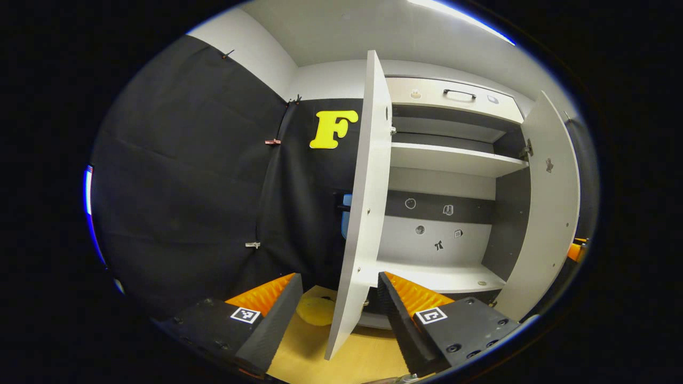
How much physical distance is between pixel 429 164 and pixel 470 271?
0.521m

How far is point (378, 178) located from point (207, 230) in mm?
808

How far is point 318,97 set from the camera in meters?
1.170

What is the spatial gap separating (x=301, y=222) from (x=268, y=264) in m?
0.425

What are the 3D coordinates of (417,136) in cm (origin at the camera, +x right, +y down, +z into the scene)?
(33.2, -28.7, 65.1)

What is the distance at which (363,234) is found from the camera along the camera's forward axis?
8.42 inches

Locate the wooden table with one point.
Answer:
(368, 357)

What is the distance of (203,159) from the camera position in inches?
22.54

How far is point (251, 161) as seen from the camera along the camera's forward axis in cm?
87.6

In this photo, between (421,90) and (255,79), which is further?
(255,79)

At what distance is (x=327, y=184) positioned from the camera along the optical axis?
3.301 feet

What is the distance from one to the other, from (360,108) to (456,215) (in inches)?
36.71

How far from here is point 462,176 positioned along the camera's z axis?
587mm

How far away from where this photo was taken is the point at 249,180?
882mm

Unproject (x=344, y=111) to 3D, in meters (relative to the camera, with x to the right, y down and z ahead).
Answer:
(0.025, -0.634, 1.022)

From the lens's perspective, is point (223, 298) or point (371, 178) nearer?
point (371, 178)

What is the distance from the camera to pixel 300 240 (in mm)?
1004

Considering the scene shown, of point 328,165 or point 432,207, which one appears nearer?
point 432,207
